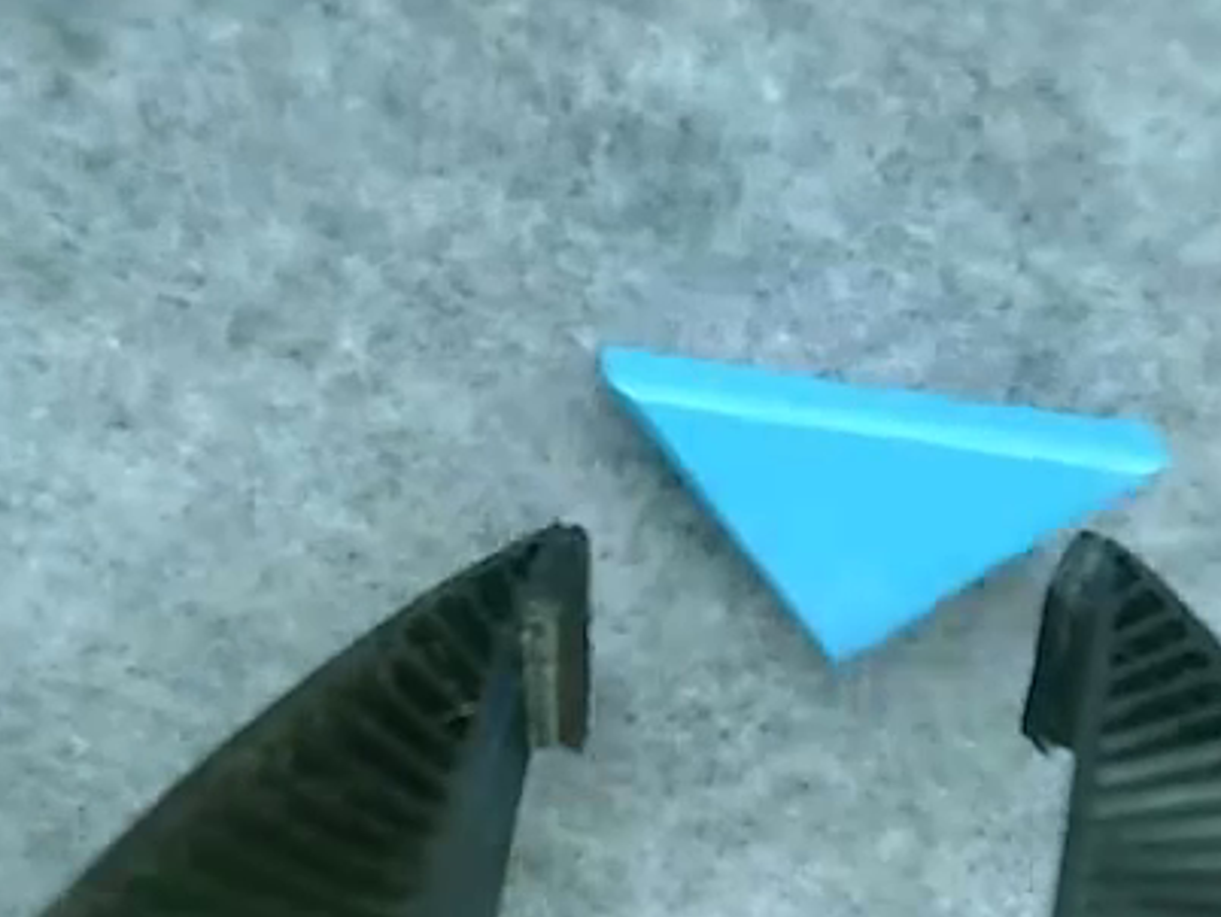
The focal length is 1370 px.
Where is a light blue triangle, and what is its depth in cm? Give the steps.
Position in the image: (876, 484)
Edges: (847, 658), (886, 391)
Span in pixels = √((886 - 847)² + (658 - 391)²) = 270 px
True span ≈ 2.4 cm
Distance = focal length · true span / span in pixels = 1370 · 2.4 / 270 = 12.2 cm
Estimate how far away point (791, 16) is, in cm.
10.9
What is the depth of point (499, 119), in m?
0.11
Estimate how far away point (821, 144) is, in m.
0.11
